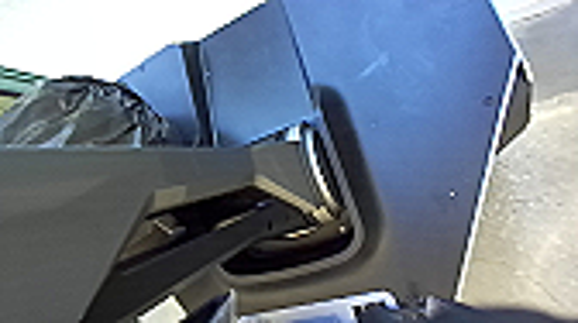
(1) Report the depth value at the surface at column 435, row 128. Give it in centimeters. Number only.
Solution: 36.8
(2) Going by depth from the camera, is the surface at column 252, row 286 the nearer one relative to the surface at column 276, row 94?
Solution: Yes.
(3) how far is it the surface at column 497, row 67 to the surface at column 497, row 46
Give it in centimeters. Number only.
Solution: 2.5
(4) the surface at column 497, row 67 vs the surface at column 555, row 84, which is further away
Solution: surface at column 555, row 84
